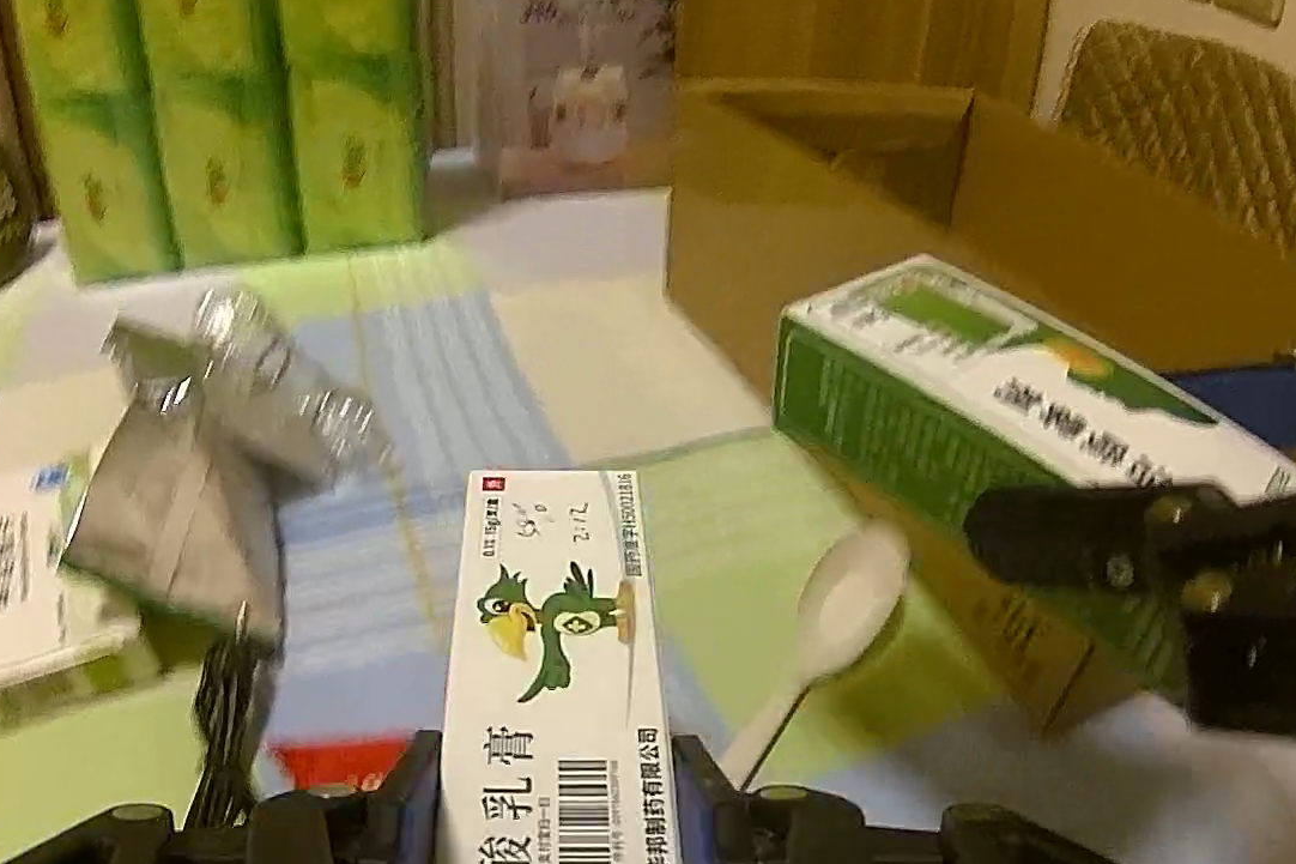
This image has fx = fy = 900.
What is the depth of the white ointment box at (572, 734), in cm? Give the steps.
Physical size ≈ 3.7 cm
Opposite edges: (443, 734), (670, 734)
Size in pixels = 670 - 443 = 227 px
Distance = focal length × physical size / size in pixels = 900 × 3.7 / 227 = 14.7 cm
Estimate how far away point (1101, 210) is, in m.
0.402
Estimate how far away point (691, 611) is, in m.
0.320
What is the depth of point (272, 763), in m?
0.266
